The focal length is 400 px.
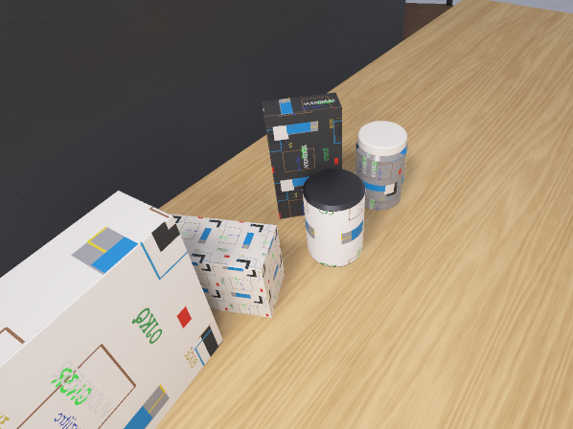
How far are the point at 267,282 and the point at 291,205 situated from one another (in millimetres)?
157

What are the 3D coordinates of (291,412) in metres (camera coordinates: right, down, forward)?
(0.006, 0.193, 0.410)

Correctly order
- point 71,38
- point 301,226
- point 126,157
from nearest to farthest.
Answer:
point 301,226, point 71,38, point 126,157

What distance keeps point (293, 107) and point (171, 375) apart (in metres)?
0.314

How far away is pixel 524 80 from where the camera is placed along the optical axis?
31.79 inches

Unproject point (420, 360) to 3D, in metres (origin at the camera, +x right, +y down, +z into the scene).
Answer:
(0.142, 0.154, 0.429)

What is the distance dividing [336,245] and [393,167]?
0.435ft

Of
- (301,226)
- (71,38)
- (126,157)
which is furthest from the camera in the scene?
(126,157)

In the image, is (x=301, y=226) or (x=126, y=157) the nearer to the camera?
(x=301, y=226)

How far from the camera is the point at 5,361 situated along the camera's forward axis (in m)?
0.253

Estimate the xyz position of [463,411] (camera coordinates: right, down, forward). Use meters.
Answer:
(0.170, 0.189, 0.391)

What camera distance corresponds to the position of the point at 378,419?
0.395 metres

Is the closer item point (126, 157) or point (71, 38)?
point (71, 38)

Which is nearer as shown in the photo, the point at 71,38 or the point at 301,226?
the point at 301,226

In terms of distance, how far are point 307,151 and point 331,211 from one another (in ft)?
0.336

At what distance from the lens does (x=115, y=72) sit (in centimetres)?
71.2

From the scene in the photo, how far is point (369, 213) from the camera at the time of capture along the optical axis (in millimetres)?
585

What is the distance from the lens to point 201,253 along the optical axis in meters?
0.441

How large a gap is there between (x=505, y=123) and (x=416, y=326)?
464 mm

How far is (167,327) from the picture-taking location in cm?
37.2

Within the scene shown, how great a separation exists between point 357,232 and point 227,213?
217 mm

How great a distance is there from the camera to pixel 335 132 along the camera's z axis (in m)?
0.495

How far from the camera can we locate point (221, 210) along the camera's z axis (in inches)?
24.39
